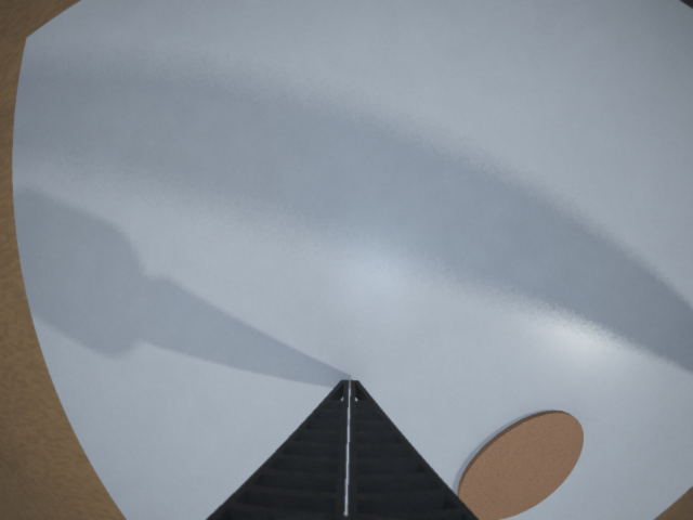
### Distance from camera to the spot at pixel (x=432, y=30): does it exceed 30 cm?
No

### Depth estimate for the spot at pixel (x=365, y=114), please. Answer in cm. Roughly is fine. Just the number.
14

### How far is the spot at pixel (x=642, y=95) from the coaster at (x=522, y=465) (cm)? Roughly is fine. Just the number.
27

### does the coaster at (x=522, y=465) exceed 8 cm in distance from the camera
Yes

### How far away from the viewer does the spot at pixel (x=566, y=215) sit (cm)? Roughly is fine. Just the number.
15

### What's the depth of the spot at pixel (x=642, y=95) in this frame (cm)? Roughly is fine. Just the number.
14

